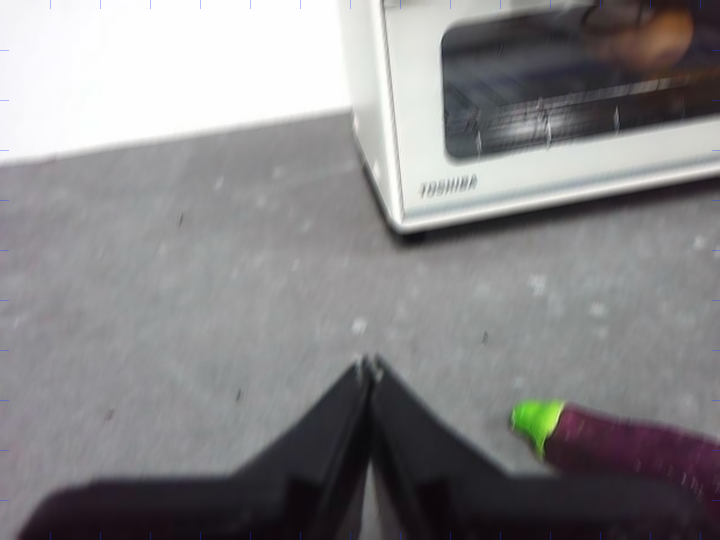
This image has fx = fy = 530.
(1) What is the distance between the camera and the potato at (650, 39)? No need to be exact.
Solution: Roughly 0.33 m from the viewpoint.
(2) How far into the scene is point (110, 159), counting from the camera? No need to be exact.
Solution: Around 0.69 m.
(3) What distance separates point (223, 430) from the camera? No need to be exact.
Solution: Depth: 0.28 m.
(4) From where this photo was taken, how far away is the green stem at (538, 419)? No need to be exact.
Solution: Roughly 0.24 m from the viewpoint.
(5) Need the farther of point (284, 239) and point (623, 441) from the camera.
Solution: Point (284, 239).
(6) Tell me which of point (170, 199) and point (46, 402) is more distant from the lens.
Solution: That would be point (170, 199).
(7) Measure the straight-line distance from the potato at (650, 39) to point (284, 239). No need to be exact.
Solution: roughly 0.30 m
